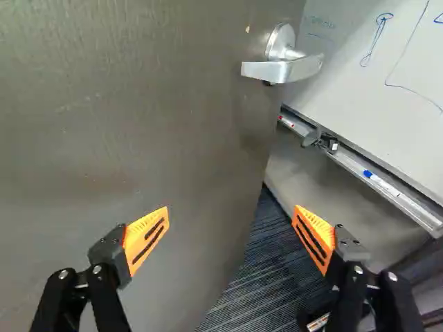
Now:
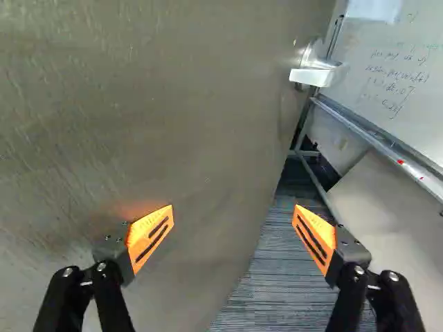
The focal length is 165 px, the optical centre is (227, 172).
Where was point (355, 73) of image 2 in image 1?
hidden
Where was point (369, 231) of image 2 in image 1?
[282, 178]
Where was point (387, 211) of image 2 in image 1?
[289, 159]
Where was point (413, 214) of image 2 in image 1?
[302, 155]
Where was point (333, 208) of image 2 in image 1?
hidden
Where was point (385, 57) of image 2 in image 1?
hidden
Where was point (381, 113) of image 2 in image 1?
hidden
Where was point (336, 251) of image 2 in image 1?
on the gripper
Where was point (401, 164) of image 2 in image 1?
[280, 119]
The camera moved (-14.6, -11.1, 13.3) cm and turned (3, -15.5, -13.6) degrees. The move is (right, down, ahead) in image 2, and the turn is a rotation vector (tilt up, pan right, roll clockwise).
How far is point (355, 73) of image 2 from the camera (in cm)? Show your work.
In image 1: hidden, so can't triangulate
Depth by eye ≈ 102.9 cm
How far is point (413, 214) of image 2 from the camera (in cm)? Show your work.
In image 1: (302, 155)
Lens distortion: too large to triangulate
Depth by eye ≈ 78.9 cm
